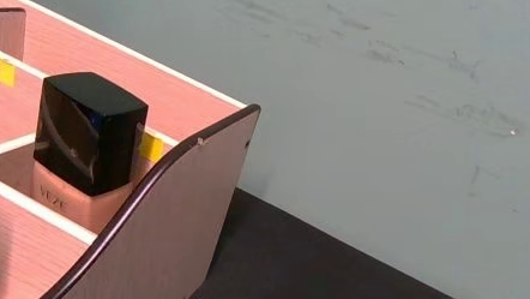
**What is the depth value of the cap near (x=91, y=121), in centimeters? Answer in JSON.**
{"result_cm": 18.8}

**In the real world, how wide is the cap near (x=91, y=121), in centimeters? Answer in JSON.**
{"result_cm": 4.1}

